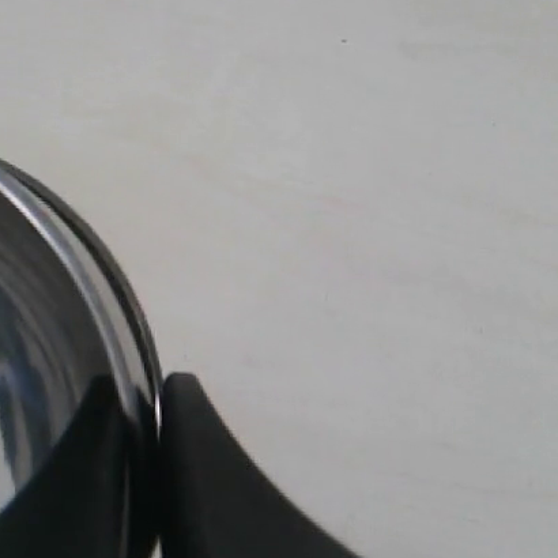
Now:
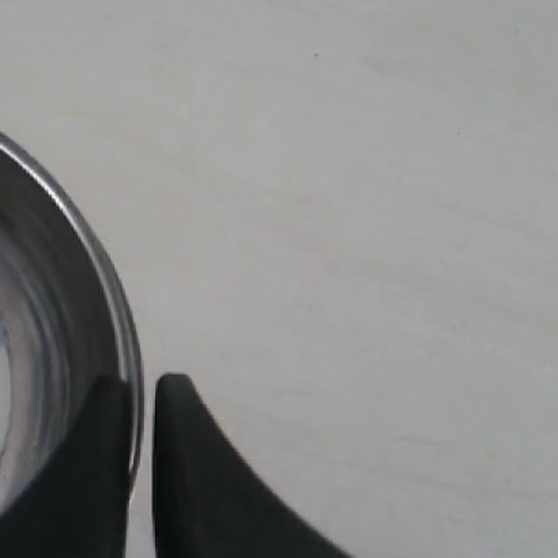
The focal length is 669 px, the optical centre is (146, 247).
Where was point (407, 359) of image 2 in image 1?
[421, 352]
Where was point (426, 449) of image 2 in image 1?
[438, 445]
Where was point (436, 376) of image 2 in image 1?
[451, 368]
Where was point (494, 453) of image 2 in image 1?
[509, 448]
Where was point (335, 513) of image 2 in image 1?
[342, 511]
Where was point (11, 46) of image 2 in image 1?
out of view
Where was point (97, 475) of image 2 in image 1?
on the gripper
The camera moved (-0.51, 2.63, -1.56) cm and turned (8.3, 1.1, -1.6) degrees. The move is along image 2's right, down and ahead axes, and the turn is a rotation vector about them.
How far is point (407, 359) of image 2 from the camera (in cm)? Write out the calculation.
In image 1: (421, 352)
Lens distortion: small
Corrected for the turn = (421, 352) rotated by (-8.3, -1.1, 1.6) degrees = (411, 461)
Parallax in y = 461 - 359 = 102 px
Pixels from centre = 461 - 247 = 214 px
Depth = (focal length * move down - pixels from centre * move ahead) / parallax = (669 * 2.63 - 214 * (-1.56)) / 102 = (1759.47 - (-333.84)) / 102 = 2093.31 / 102 = 20.5 cm
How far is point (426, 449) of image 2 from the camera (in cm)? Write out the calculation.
In image 1: (438, 445)
Lens distortion: small
Corrected for the turn = (438, 445) rotated by (-8.3, -1.1, 1.6) degrees = (432, 562)
Parallax in y = 562 - 449 = 113 px
Pixels from centre = 562 - 247 = 315 px
Depth = (focal length * move down - pixels from centre * move ahead) / parallax = (669 * 2.63 - 315 * (-1.56)) / 113 = (1759.47 - (-491.4)) / 113 = 2250.87 / 113 = 19.9 cm
